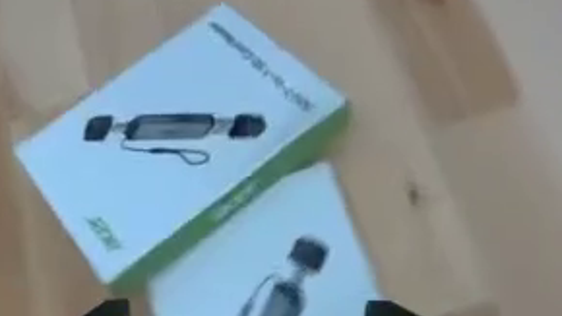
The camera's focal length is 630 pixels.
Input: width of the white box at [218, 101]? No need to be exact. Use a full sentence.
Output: The white box at [218, 101] is approximately 11 centimeters in width.
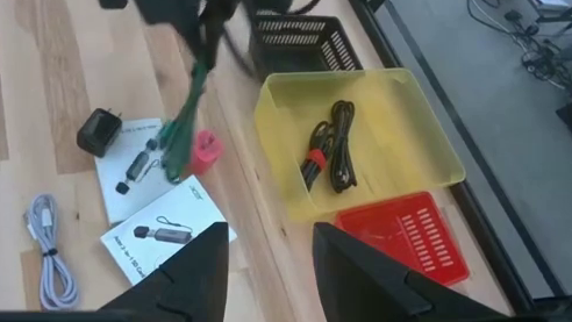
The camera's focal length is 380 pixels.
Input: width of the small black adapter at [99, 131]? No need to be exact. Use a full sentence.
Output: The small black adapter at [99, 131] is approximately 3 centimeters in width.
